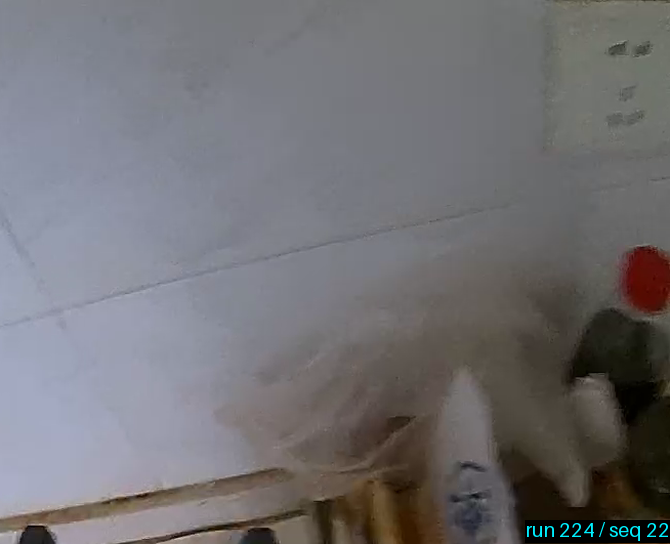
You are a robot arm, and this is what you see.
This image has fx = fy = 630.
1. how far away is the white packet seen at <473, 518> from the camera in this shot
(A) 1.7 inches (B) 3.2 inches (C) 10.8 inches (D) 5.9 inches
C
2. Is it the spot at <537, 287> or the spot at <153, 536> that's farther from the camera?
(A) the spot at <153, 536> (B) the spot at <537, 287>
A
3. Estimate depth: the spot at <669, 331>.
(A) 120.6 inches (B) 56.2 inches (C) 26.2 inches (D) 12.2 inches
D
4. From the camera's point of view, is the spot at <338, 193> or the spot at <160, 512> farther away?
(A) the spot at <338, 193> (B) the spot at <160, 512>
B
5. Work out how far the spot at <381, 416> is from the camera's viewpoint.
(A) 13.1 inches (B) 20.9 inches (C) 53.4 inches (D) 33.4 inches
A
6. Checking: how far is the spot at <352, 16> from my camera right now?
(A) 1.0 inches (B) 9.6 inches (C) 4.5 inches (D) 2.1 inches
B
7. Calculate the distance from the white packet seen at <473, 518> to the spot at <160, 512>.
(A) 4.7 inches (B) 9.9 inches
B
